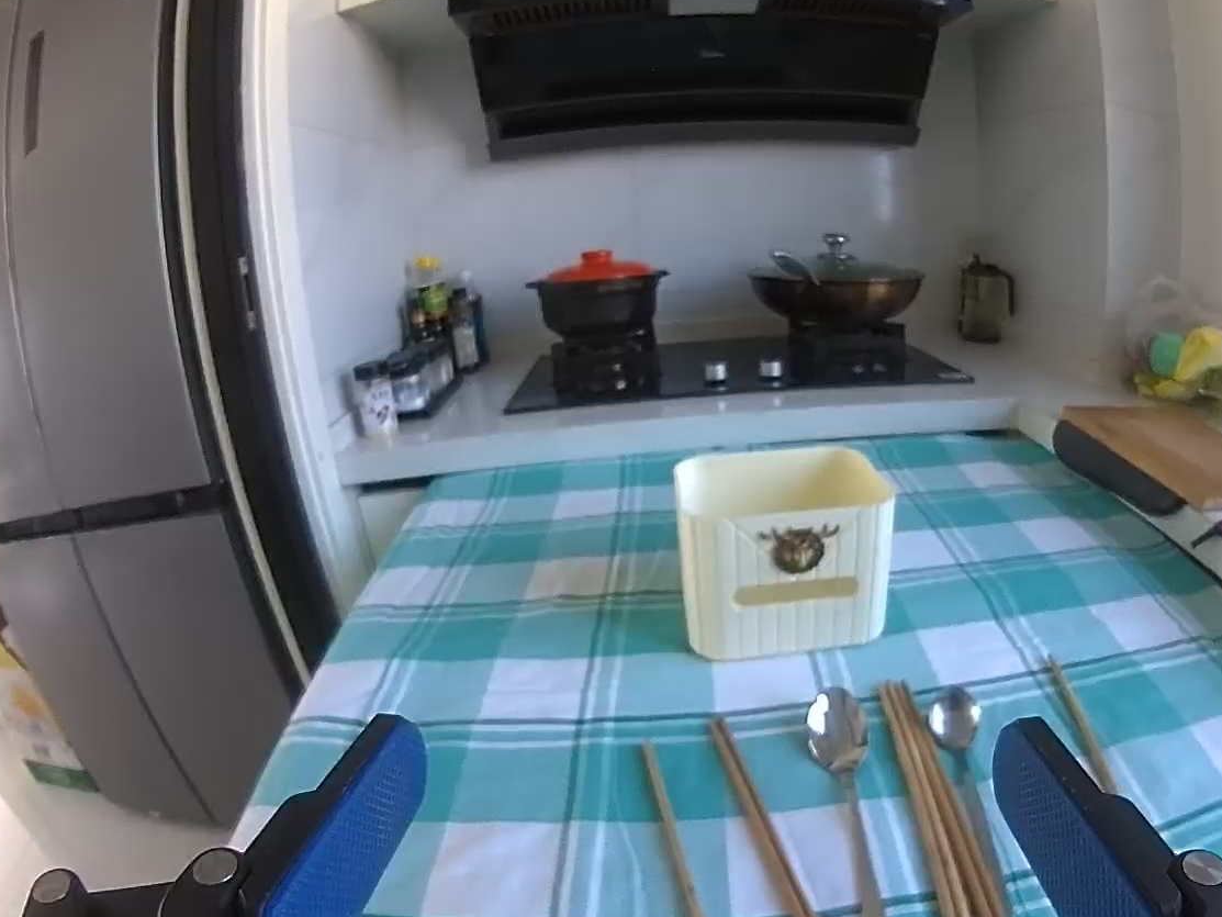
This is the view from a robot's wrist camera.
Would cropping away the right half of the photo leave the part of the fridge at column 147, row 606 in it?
yes

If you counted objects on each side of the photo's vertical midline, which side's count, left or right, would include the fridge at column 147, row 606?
left

